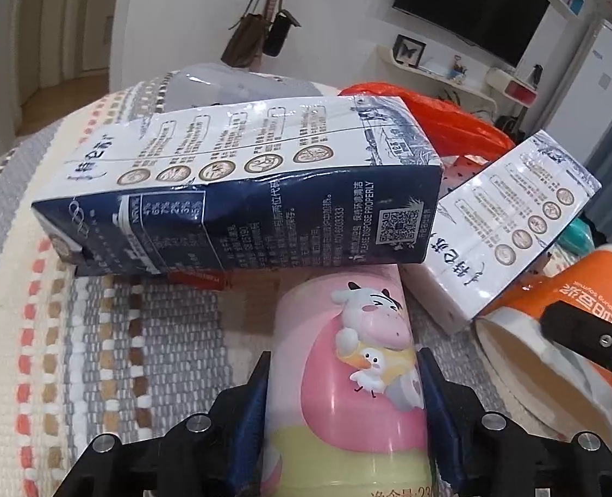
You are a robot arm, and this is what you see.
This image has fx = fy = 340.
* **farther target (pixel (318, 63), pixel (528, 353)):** pixel (318, 63)
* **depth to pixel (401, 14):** 143.0 cm
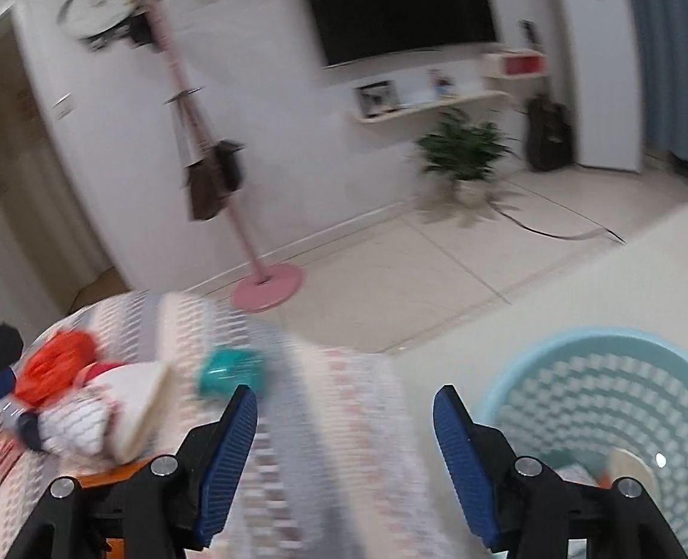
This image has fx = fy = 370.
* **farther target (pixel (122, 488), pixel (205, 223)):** pixel (205, 223)
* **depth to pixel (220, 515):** 7.0 cm
